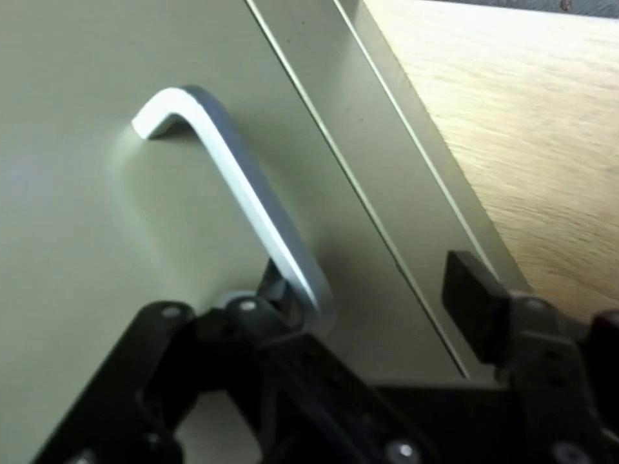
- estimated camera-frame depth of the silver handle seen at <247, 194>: 0.137 m
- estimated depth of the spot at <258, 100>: 0.208 m
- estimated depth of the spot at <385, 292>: 0.221 m
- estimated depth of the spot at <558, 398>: 0.086 m
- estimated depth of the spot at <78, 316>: 0.123 m
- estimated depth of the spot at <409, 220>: 0.259 m
